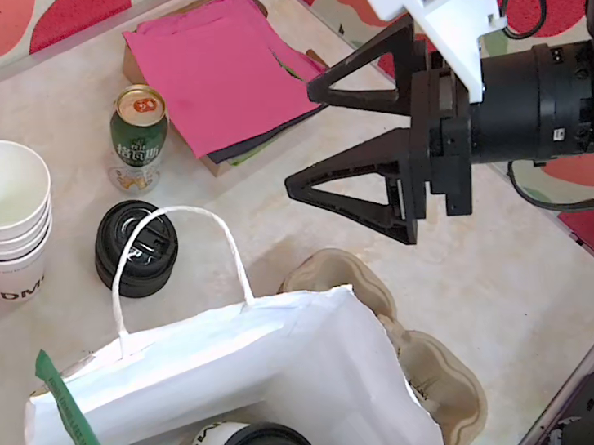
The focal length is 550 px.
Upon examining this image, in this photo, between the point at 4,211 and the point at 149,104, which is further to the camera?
the point at 149,104

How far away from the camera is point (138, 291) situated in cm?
56.7

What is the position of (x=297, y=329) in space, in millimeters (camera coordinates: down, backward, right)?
(69, -390, -3)

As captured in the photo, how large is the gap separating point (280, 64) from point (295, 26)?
0.502 ft

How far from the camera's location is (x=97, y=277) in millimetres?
575

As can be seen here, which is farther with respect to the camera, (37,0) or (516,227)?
(516,227)

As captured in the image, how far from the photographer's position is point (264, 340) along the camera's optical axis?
380 millimetres

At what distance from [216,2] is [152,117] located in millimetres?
291

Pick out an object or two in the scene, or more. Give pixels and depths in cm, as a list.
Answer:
- open paper bag (225, 352): 35.8 cm

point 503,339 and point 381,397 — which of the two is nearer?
point 381,397

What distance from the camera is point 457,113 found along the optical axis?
32.1cm

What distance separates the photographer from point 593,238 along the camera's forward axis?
0.91 metres

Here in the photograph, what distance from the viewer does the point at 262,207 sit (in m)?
0.70

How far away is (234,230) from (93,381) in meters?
0.39

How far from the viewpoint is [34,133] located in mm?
639

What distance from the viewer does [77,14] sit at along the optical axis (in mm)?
757

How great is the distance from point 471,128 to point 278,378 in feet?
0.81

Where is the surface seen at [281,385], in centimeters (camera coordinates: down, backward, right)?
(13.3, -48.3, -1.7)
